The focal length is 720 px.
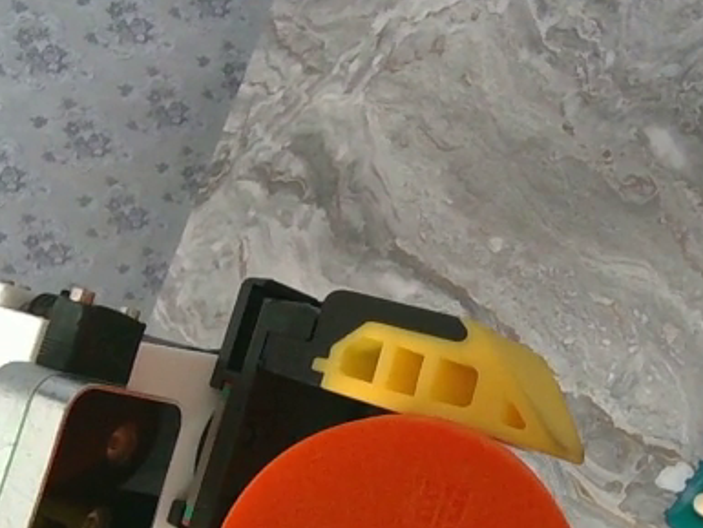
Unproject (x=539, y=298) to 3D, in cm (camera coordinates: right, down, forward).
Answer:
(11.3, 2.1, 42.6)

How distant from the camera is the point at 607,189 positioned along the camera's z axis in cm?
41.2

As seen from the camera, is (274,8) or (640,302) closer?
(640,302)

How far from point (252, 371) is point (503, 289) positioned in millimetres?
283

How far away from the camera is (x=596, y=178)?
41.9 centimetres

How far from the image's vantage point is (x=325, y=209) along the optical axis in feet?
1.91

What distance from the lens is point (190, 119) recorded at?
2.495ft

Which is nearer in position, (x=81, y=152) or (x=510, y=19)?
(x=510, y=19)

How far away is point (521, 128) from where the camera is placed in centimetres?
46.5

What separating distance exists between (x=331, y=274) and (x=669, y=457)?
0.29 m

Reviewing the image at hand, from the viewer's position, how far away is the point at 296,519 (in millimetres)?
87

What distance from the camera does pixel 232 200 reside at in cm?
67.7

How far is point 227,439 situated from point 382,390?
0.159 ft

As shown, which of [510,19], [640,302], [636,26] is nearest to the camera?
[640,302]

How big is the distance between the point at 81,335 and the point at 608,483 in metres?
0.31

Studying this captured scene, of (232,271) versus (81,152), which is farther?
(81,152)

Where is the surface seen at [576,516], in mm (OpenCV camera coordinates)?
(123, 137, 376)

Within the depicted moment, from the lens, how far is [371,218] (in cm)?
54.1

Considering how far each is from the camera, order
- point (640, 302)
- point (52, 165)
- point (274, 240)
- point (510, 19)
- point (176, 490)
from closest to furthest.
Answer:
point (176, 490) → point (640, 302) → point (510, 19) → point (274, 240) → point (52, 165)

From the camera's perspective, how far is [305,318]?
0.18 m

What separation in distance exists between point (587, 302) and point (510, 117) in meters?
0.14

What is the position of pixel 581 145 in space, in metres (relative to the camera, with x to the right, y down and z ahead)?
(0.138, -0.070, 0.431)
